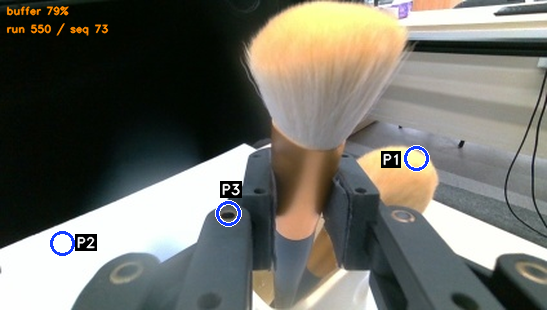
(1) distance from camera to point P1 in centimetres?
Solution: Close to 13.4 cm.
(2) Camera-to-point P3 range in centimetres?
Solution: Approximately 7.4 cm.
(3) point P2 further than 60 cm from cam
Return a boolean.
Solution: False
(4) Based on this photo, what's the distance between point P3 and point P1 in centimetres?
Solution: My estimate is 10.1 cm.
